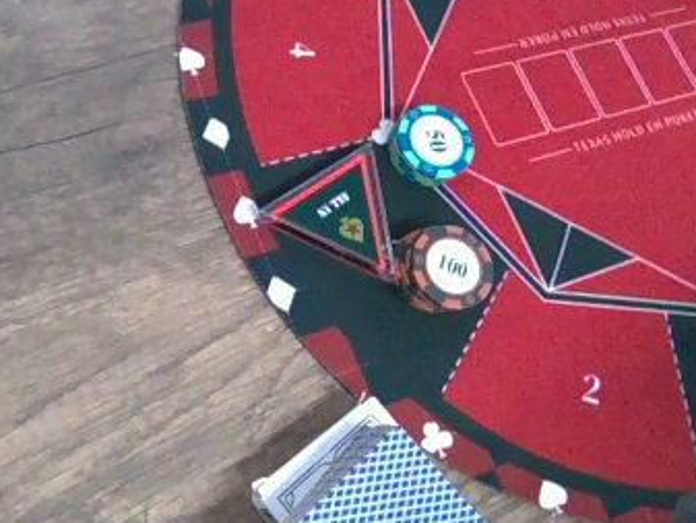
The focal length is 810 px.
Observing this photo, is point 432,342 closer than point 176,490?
No

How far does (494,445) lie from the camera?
0.371 metres

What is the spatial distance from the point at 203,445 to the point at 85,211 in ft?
0.378

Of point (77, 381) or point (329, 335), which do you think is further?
point (329, 335)

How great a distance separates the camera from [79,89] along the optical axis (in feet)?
1.223

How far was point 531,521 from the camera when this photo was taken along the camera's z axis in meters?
0.366

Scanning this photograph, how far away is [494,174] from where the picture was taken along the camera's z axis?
0.425 meters

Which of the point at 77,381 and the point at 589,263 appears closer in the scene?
the point at 77,381

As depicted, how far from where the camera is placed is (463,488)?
1.186 feet

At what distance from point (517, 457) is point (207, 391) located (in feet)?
0.470

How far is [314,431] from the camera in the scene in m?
0.350

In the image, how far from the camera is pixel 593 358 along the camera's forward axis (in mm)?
404

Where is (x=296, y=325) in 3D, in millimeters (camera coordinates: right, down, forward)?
(-23, 28, 361)

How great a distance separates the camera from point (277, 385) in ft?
1.154

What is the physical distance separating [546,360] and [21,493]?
242 millimetres

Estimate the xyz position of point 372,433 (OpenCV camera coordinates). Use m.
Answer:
(0.009, 0.069, 0.328)

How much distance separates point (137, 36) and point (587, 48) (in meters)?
0.256

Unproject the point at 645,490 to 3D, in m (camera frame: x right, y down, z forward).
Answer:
(0.137, 0.106, 0.386)

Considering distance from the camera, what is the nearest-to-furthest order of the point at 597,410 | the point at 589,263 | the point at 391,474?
1. the point at 391,474
2. the point at 597,410
3. the point at 589,263

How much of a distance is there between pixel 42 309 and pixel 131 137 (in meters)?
0.092

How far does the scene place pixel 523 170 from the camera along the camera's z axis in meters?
0.431

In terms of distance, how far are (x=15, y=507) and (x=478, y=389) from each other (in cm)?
20.5

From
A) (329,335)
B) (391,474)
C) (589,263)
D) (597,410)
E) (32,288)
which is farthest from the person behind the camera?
(589,263)
